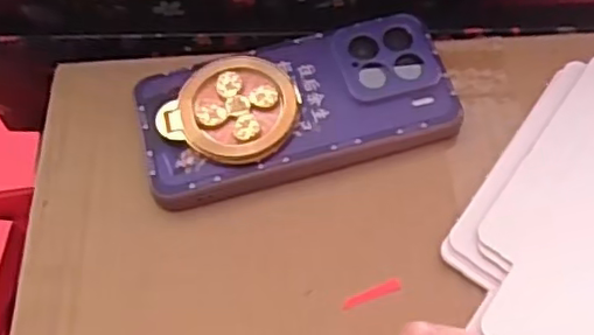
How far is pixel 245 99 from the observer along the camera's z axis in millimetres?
339

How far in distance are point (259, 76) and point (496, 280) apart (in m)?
0.147

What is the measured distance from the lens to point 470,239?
0.306m

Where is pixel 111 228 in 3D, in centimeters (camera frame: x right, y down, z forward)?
(-8.6, 2.8, 33.1)

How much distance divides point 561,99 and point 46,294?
0.846 ft

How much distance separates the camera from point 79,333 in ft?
1.005

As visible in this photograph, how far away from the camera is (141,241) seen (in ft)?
1.069

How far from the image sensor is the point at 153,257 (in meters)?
0.321

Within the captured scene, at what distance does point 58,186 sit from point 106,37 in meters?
0.090

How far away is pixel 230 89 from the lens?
0.343 m

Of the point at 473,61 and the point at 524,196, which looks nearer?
the point at 524,196

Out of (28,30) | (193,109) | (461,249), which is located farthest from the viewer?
(28,30)

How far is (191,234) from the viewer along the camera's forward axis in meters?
0.326

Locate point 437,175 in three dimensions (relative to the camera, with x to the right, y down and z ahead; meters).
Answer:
(0.067, 0.004, 0.333)

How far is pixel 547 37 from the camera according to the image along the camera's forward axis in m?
0.370

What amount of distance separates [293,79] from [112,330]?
0.144 metres

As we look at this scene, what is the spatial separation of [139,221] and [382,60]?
5.57 inches

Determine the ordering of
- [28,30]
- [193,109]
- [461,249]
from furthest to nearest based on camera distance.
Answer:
1. [28,30]
2. [193,109]
3. [461,249]

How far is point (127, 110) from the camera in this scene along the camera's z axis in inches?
13.80

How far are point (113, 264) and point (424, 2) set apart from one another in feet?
0.730

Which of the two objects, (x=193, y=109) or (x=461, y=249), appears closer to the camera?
(x=461, y=249)

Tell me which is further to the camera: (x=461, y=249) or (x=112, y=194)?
(x=112, y=194)

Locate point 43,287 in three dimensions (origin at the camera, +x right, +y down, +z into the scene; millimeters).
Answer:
(-113, 54, 318)
